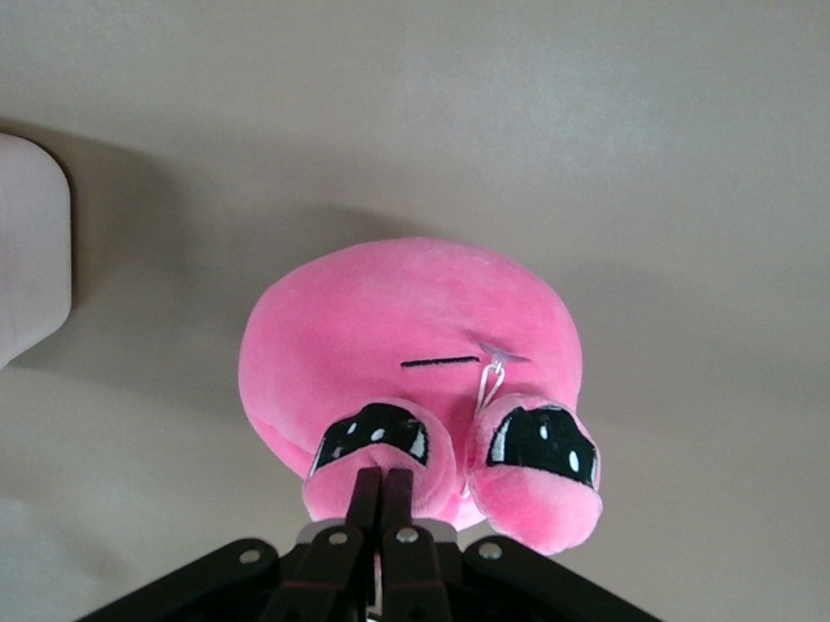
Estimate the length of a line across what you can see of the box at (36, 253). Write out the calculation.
Physical size ≈ 17.8 cm
Opposite edges: (36, 145), (36, 344)
Size in the image = 344 - 145 = 199 px
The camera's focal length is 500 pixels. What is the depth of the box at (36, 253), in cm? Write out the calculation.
Distance from the camera = focal length × physical size / size in the image = 500 × 17.8 / 199 = 44.7 cm
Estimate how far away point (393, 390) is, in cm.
20.6
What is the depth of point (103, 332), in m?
0.527
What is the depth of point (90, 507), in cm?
60.9
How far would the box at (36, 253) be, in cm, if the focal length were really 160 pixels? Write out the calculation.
Distance from the camera = focal length × physical size / size in the image = 160 × 17.8 / 199 = 14.3 cm
